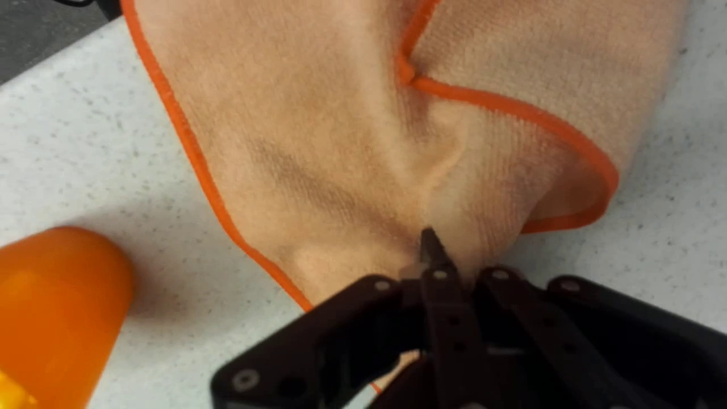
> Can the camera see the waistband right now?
No.
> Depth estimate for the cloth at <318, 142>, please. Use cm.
Roughly 15.6 cm.
